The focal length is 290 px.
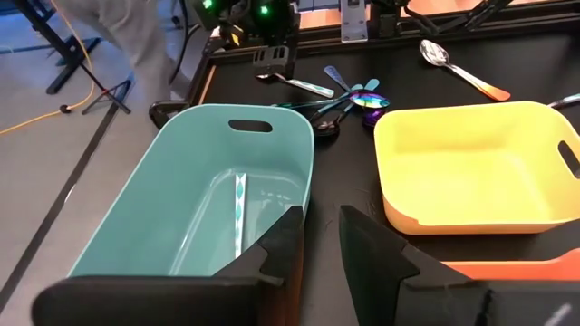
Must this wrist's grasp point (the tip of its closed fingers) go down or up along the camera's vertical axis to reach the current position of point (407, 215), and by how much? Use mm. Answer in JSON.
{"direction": "down", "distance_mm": 29}

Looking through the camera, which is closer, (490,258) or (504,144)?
(490,258)

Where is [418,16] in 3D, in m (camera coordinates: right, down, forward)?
(0.238, -0.283, 0.551)

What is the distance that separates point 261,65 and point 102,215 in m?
1.471

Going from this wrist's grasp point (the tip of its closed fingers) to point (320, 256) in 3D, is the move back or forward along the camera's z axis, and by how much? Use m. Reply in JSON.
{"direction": "forward", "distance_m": 0.241}

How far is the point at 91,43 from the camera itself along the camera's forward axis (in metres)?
2.585

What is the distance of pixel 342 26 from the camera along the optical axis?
1.946ft

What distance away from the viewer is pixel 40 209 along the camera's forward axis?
1.581 metres

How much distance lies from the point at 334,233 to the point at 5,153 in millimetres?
2500

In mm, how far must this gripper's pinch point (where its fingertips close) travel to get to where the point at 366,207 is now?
284

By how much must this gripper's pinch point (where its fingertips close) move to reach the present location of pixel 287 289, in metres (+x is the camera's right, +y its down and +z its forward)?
(-0.011, 0.006, -0.051)

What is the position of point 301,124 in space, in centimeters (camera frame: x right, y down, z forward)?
(1.0, -4.7, 33.6)

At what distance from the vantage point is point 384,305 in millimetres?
66

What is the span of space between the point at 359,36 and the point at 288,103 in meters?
0.205

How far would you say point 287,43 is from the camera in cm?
42.3

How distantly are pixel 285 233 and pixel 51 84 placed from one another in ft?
10.045

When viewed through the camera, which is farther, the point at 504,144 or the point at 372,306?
the point at 504,144

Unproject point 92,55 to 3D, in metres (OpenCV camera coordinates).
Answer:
(-1.721, -0.950, 2.499)

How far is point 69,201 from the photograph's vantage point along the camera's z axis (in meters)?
1.581

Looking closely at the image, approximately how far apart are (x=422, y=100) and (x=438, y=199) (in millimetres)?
182

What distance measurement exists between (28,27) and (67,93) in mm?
1520

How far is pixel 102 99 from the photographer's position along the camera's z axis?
2100mm

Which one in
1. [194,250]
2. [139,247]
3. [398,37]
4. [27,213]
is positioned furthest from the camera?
[27,213]

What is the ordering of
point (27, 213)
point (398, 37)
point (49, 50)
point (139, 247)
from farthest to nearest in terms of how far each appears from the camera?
point (49, 50), point (27, 213), point (398, 37), point (139, 247)

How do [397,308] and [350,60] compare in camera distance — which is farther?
[350,60]

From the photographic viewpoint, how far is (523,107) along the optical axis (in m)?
0.336

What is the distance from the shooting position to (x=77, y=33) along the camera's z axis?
2649 mm
